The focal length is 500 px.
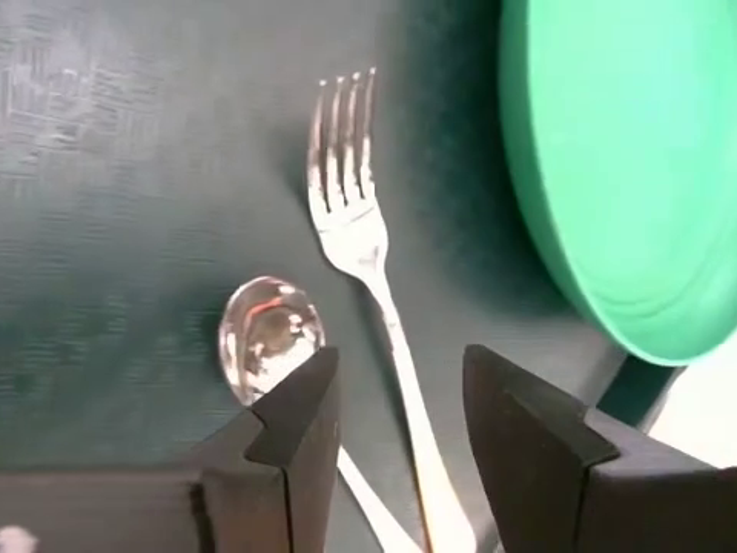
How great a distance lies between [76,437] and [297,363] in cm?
6.7

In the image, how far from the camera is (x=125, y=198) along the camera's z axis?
139mm

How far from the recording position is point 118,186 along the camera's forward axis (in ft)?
0.454

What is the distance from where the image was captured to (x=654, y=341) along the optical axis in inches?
9.51

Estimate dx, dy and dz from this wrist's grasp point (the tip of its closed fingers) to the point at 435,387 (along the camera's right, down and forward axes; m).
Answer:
(0.021, 0.026, 0.099)

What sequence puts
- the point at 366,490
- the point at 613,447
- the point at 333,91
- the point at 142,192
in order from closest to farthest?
1. the point at 613,447
2. the point at 142,192
3. the point at 333,91
4. the point at 366,490

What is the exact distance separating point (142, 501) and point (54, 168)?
0.409ft

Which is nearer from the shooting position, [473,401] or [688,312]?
[473,401]

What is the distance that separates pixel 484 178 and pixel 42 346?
0.557 feet

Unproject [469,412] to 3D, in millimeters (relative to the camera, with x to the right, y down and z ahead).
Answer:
(20, 27, 100)

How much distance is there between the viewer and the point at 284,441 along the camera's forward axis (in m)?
0.064

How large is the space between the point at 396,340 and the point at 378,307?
0.57 inches

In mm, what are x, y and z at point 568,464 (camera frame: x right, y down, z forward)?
(25, 24, 63)

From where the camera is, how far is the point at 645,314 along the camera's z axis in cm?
25.5

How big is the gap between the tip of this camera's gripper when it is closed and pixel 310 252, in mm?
75

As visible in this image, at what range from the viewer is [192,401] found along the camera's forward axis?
154mm

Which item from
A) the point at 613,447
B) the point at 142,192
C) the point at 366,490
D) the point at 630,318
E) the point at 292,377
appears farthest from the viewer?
the point at 630,318

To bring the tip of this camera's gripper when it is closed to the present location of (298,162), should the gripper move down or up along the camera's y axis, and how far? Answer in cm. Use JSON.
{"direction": "up", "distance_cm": 5.9}

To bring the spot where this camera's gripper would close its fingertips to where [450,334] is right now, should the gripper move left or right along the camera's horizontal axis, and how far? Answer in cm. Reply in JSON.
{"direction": "right", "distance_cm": 2.7}

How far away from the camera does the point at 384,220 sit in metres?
0.187

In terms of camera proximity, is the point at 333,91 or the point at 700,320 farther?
the point at 700,320

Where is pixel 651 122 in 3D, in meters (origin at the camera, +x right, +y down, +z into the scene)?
(0.151, -0.082, 0.269)

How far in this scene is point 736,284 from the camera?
0.936 ft

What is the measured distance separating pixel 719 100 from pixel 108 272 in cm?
33.7

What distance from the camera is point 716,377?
1.173 ft

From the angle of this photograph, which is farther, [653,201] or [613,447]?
[653,201]

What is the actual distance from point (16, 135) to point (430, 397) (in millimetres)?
167
